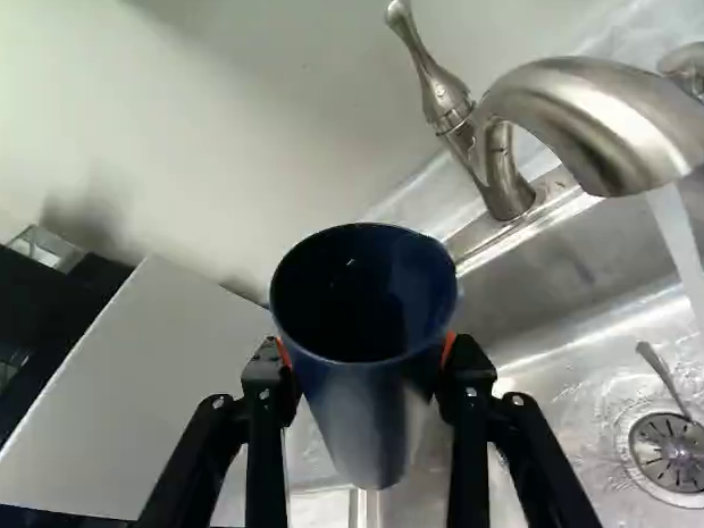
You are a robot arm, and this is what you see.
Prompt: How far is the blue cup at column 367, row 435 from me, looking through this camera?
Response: Roughly 11.1 cm.

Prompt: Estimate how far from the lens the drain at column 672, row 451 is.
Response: Roughly 26.2 cm.

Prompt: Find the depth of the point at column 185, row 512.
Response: Roughly 8.3 cm.

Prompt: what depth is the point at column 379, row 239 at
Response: Roughly 13.2 cm.

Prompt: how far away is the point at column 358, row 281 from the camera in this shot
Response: Roughly 14.4 cm.

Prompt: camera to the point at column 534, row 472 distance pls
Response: Roughly 8.8 cm.

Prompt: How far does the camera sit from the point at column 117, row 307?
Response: Roughly 40.1 cm.

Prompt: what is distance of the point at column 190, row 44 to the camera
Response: Roughly 34.5 cm.

